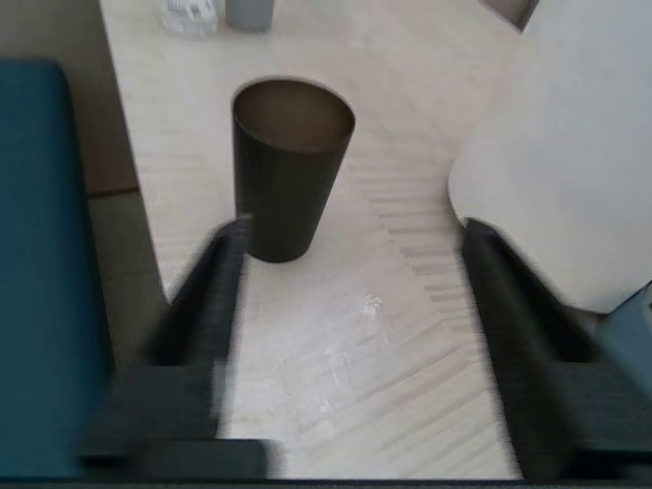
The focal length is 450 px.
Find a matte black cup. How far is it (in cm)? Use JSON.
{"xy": [288, 166], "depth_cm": 25.9}
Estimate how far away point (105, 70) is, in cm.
106.5
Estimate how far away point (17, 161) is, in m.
0.753
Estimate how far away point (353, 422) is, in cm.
27.2
